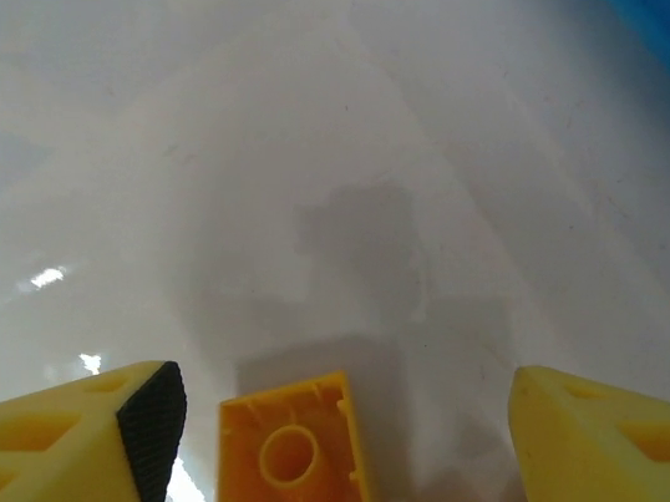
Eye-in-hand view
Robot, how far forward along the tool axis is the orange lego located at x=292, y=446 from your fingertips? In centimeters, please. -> 0.6 centimeters
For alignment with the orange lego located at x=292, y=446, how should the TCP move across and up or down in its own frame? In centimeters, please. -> left 1.2 centimeters, down 2.5 centimeters
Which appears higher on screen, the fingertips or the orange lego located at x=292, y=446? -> the fingertips
